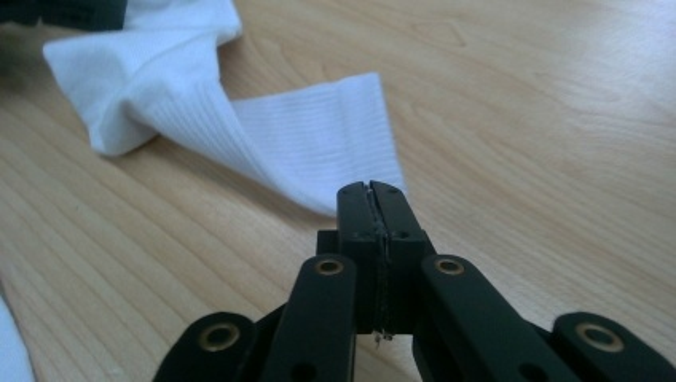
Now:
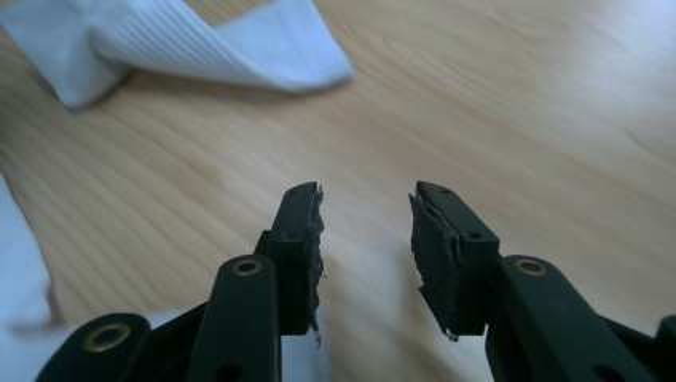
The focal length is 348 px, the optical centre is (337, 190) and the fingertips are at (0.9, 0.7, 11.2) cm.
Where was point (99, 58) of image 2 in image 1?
[132, 123]
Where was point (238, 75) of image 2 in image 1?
[256, 175]
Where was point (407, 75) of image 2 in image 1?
[441, 153]
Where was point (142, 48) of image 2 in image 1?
[174, 131]
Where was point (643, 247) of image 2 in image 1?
out of view
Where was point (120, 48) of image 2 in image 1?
[153, 123]
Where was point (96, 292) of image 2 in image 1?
out of view
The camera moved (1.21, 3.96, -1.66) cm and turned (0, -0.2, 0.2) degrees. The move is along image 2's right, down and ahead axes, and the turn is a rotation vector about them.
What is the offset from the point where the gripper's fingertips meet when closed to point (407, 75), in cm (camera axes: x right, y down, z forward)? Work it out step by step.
Match in image 1: (441, 153)
Lens distortion: small
With the camera's turn undone = (441, 153) rotated by (0, 0.2, -0.2) degrees = (442, 153)
Disparity in y = 153 - 75 = 78 px
Pixels from centre = 153 - 190 = -37 px
Depth = (focal length · move down - pixels from centre · move ahead) / disparity = (348 · 3.96 - (-37) · (-1.66)) / 78 = (1378.08 - 61.42) / 78 = 1316.66 / 78 = 16.9 cm
Right of the camera = (x - centre x) · depth / focal length = (407 - 337) · 16.9 / 348 = 3.4 cm
Down from the camera = (y - centre y) · depth / focal length = (75 - 190) · 16.9 / 348 = -5.6 cm
Offset = (right, down, depth) - fingertips = (3.4, -5.6, 16.9) - (0.9, 0.7, 11.2) = (2.5, -6.3, 5.7) cm
Between the fingers? no
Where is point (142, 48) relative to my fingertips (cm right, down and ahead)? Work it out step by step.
Match in image 1: (174, 131)
Lens distortion: small
With the camera's turn undone = (174, 131) rotated by (0, 0.2, -0.2) degrees = (175, 132)
Disparity in y = 132 - 48 = 84 px
Pixels from centre = 132 - 190 = -58 px
Depth = (focal length · move down - pixels from centre · move ahead) / disparity = (348 · 3.96 - (-58) · (-1.66)) / 84 = (1378.08 - 96.28) / 84 = 1281.8 / 84 = 15.3 cm
Right of the camera = (x - centre x) · depth / focal length = (142 - 337) · 15.3 / 348 = -8.6 cm
Down from the camera = (y - centre y) · depth / focal length = (48 - 190) · 15.3 / 348 = -6.2 cm
Offset = (right, down, depth) - fingertips = (-8.6, -6.2, 15.3) - (0.9, 0.7, 11.2) = (-9.5, -6.9, 4.1) cm
Between the fingers? no
